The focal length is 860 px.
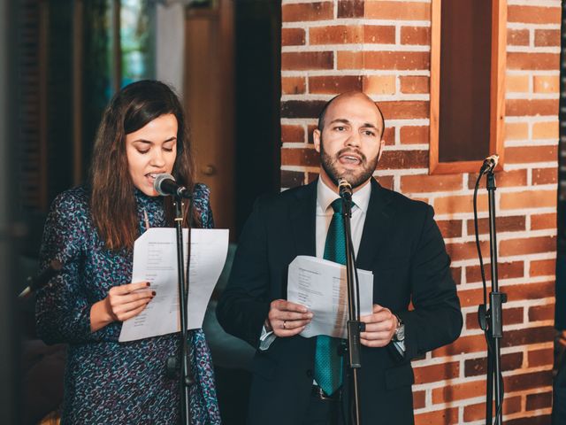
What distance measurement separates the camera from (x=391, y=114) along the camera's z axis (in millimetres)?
2910

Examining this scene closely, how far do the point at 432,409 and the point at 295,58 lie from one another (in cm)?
133

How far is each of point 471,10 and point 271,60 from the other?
4193mm

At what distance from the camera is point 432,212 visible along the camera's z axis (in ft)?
8.29

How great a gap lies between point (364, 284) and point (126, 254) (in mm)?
666

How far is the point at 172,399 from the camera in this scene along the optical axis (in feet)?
7.91

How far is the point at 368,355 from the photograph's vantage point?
2.43 metres

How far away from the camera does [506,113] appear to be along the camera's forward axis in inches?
123

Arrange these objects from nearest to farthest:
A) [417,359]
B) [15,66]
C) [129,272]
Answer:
[15,66]
[129,272]
[417,359]

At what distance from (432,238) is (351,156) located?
0.35 metres

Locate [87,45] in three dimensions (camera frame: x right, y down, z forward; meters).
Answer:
(-1.91, -1.62, 8.35)

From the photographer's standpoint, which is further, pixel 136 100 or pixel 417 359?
pixel 417 359

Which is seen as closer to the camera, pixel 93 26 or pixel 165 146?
pixel 165 146

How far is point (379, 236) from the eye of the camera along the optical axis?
2447 millimetres

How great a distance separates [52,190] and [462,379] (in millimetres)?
6325

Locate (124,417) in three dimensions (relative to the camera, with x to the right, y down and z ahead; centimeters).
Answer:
(-43, 55, 231)

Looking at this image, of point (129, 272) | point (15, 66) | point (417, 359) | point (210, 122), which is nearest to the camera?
point (15, 66)

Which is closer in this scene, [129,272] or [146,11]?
[129,272]

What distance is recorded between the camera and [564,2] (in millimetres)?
3764

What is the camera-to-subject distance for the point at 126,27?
317 inches

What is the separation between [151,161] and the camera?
2.35 meters

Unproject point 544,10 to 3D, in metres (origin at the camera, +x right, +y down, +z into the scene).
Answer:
(0.97, -0.75, 3.19)

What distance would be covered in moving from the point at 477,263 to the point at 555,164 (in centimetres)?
53
